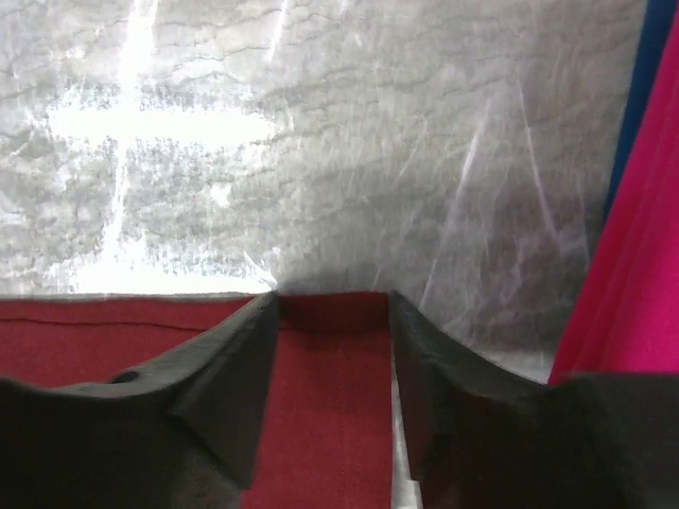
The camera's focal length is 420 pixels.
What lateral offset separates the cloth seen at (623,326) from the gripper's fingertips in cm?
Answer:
It comes to 6.7 cm right.
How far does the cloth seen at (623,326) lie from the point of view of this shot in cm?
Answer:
The camera is 9.2 cm from the cloth seen at (623,326).
